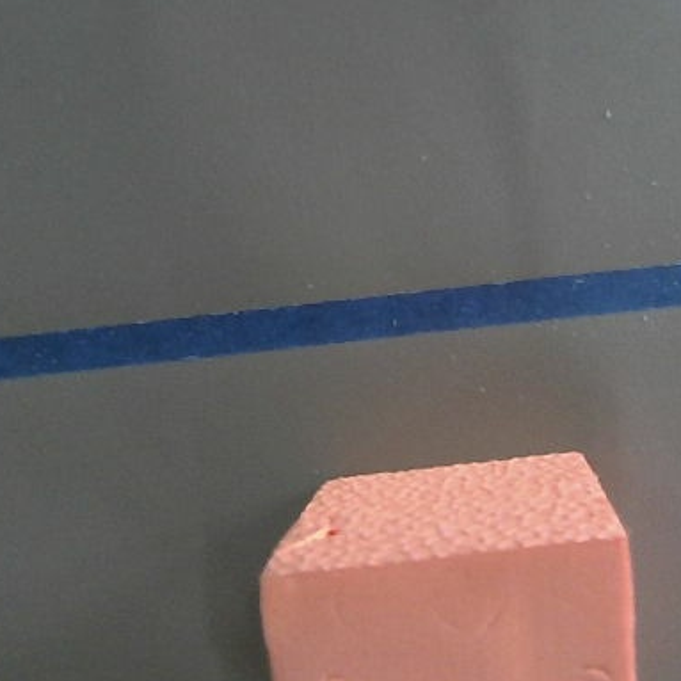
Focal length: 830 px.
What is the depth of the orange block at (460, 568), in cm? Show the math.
Physical size ≈ 5.8 cm
Edge pixels: (265, 568), (632, 568)
Apparent size = 632 − 265 = 367 px
Distance from the camera = focal length × physical size ÷ apparent size = 830 × 5.8 ÷ 367 = 13.1 cm
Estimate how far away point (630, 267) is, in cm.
18.8
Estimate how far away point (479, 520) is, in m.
0.144
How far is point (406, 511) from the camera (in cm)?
15.6
